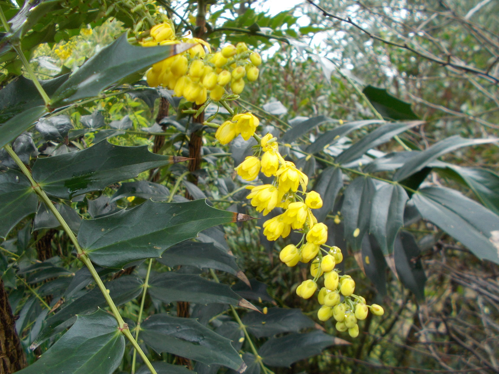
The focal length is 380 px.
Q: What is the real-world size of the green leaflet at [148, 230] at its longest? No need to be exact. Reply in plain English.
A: 91 mm, roughly.
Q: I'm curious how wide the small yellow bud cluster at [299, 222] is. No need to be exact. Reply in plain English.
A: Close to 35 mm.
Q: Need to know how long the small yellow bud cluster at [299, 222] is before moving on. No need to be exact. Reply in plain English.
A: Maybe 143 mm.
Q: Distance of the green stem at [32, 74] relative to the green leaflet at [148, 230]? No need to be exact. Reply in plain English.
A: It's about 96 mm.
